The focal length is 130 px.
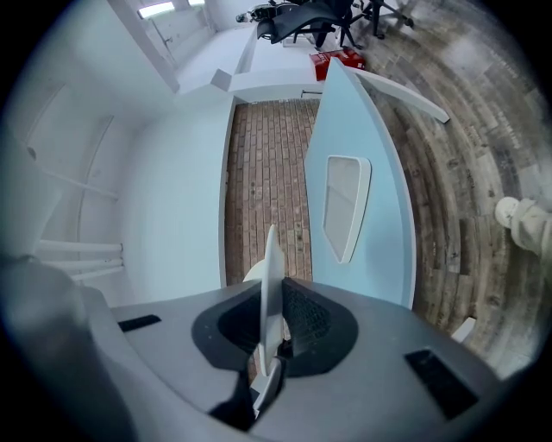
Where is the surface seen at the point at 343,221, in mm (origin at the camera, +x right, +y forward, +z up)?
(210, 386, -9)

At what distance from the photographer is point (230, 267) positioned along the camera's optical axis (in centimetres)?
101.9

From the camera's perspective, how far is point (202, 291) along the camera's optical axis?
0.872 metres

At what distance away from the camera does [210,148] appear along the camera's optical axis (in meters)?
1.027

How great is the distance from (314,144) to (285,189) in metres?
0.443

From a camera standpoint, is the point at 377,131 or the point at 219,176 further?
the point at 219,176

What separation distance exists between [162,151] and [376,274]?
1.948 metres

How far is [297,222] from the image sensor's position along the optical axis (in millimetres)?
1032

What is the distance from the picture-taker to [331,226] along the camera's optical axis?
495mm

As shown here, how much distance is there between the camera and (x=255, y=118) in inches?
47.38

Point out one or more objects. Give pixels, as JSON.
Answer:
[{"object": "plate", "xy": [272, 293]}]

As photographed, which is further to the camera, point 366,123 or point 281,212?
point 281,212

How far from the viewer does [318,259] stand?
2.580 ft

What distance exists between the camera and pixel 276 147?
1.136m

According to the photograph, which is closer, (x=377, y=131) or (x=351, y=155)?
(x=377, y=131)

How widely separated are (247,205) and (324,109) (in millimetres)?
855

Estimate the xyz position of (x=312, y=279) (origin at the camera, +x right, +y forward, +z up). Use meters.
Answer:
(0.281, 0.966, -0.486)

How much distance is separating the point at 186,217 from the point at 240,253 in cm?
54.2
